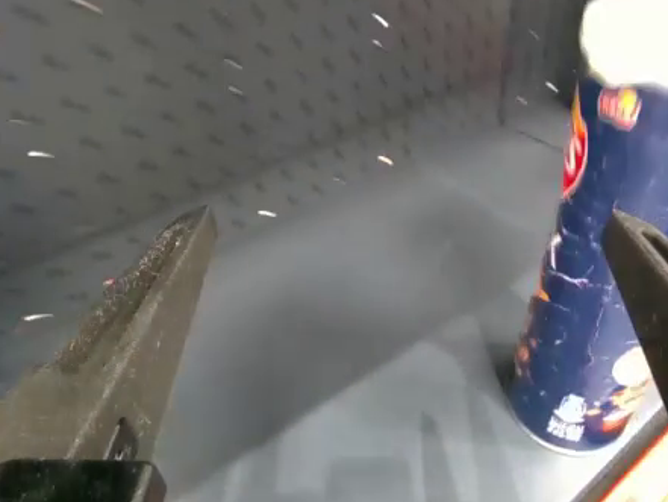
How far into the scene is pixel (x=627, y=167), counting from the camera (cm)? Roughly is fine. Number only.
14

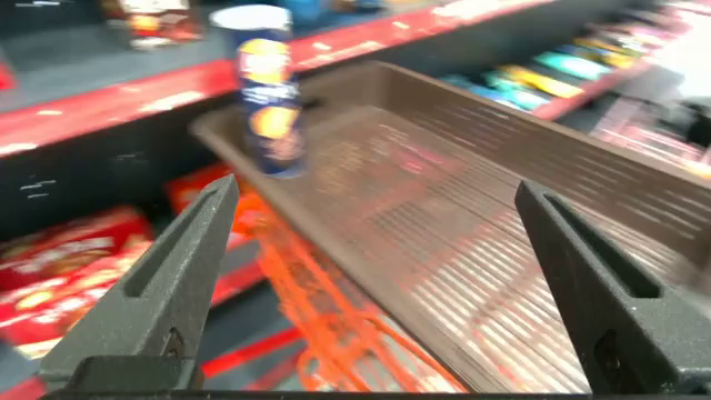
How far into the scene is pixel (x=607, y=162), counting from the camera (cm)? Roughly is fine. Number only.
43

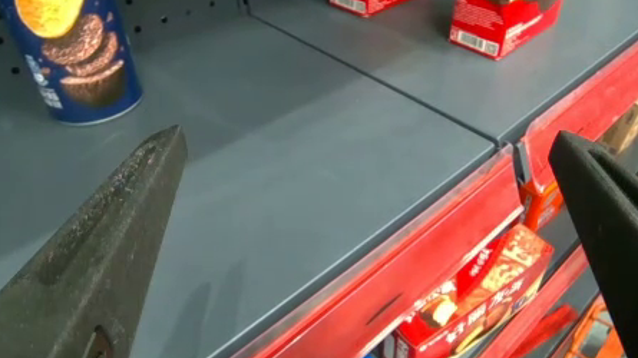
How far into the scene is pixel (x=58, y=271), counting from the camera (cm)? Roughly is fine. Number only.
8

